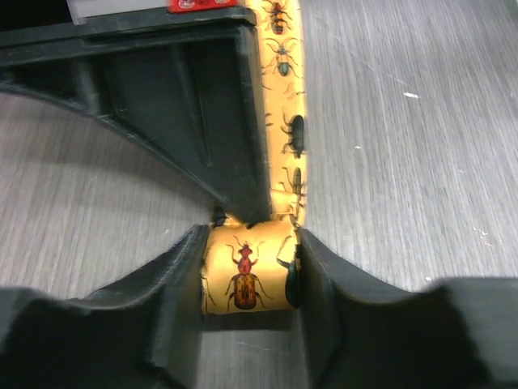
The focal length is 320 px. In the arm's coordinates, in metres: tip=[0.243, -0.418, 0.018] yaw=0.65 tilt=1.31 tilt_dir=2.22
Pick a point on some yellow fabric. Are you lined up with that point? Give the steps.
Yellow fabric: pixel (252, 288)
Spot straight below the gripper: (252, 235)
Error right in the picture ≈ -0.001 m
Error up in the picture ≈ -0.027 m
Picture right, in the arm's axes = (cos(yaw), sin(yaw)) = (cos(0.65), sin(0.65)) = (0.796, 0.605)
Picture up, in the arm's axes = (-sin(yaw), cos(yaw)) = (-0.605, 0.796)
Move = error right · picture right + error up · picture up = -0.001 · (0.796, 0.605) + (-0.027) · (-0.605, 0.796) = (0.016, -0.022) m
Target = tip + move = (0.243, -0.418) + (0.016, -0.022) = (0.259, -0.440) m
Distance to move = √(0.016² + (-0.022)²) = 0.027 m
Lined up (within 0.02 m)? 0.027 ≥ 0.02, so no
